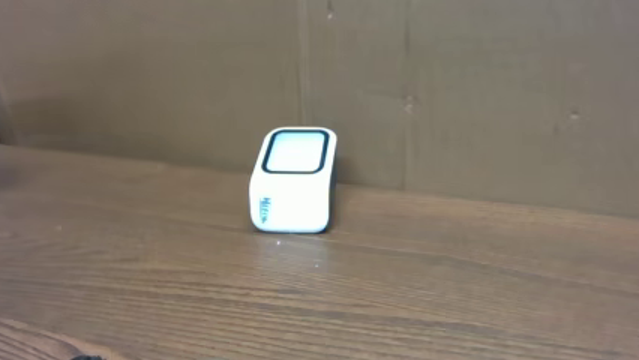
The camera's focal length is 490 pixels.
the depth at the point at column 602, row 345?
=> 0.35 m
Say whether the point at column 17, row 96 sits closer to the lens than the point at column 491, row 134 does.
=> nope
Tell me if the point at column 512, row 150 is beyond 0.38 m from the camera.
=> yep
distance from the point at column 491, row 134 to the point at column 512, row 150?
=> 0.03 m
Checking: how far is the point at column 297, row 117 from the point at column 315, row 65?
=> 0.08 m
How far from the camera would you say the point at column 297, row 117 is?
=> 0.69 m
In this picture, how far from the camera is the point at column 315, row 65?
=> 0.64 m
